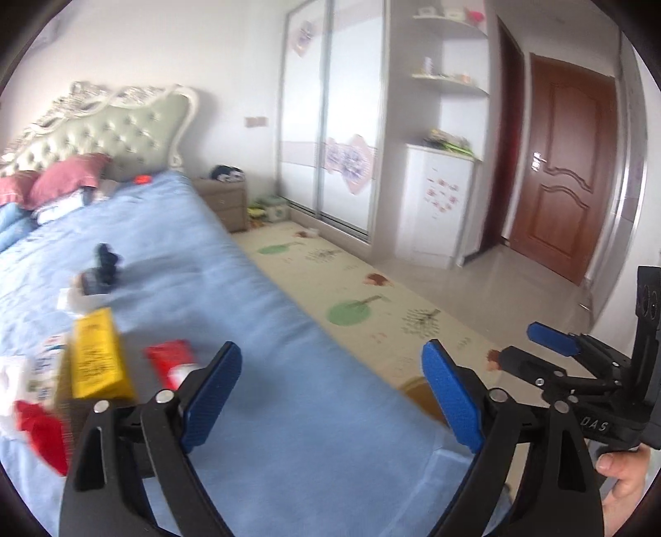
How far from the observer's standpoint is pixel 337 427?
16.3 cm

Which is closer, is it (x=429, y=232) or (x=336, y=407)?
(x=336, y=407)

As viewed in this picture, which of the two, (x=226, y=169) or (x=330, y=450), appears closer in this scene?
(x=330, y=450)

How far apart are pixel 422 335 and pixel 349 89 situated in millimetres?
1454

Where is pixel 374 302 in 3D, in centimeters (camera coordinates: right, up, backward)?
(19.9, -12.0, -118.9)

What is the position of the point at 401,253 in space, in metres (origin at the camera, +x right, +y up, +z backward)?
(0.447, 0.149, -1.605)

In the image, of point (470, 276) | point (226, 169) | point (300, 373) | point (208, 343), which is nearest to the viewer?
point (300, 373)

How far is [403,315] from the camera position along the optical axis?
1107 mm

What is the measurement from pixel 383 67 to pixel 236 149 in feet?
4.568

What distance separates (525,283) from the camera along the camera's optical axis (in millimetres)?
1470

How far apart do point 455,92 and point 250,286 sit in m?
1.712

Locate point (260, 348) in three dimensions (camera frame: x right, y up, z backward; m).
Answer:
(-0.070, -0.069, -0.232)

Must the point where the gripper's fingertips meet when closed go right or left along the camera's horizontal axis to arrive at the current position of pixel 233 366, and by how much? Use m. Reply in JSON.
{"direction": "left", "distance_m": 0.042}

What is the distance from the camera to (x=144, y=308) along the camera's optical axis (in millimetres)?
262

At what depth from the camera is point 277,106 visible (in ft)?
6.078

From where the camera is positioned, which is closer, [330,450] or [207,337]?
[330,450]

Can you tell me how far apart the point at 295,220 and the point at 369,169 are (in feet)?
2.930

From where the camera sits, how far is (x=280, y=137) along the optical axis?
78.34 inches

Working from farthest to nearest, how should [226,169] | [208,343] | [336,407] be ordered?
[226,169]
[208,343]
[336,407]

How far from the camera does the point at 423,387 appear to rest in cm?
49.5

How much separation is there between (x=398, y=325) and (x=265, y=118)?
6.497ft

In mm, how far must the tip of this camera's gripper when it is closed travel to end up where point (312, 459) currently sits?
89

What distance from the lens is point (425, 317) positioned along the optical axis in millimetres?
1107

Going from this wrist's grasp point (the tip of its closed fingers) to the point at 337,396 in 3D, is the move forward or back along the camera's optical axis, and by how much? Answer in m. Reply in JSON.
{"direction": "forward", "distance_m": 0.058}

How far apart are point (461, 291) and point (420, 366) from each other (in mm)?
683

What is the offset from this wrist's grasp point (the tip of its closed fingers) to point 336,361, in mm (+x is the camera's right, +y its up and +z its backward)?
(4, -43, -93)

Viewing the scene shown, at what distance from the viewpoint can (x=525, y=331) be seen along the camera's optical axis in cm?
102.5
